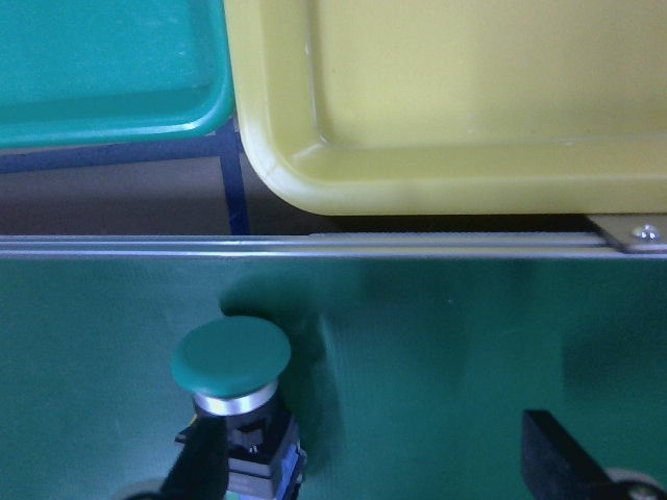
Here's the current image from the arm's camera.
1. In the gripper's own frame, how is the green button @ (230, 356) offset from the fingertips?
Left: 5 centimetres; up: 2 centimetres; forward: 1 centimetre
